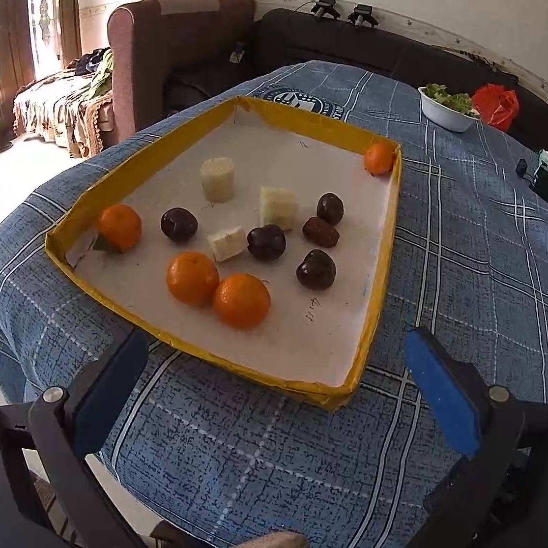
<question>If I poke the red bag at pixel column 497, row 105 on its left side, will it slide toward the centre of the photo?</question>
<answer>no</answer>
<question>Using a depth slice that isolates whichever of the pale fruit chunk at pixel column 218, row 169 and the orange at pixel column 241, row 302 is nearer, would the slice contain the orange at pixel column 241, row 302?</question>
<answer>yes</answer>
<question>In the picture, is moving to the red bag at pixel column 497, row 105 from the centre a move towards or away from the left edge?</question>
<answer>away from</answer>
<question>Pushing the blue checked cloth at pixel column 497, row 269 rightward: does that bring it nearer the image centre?</question>
<answer>no</answer>
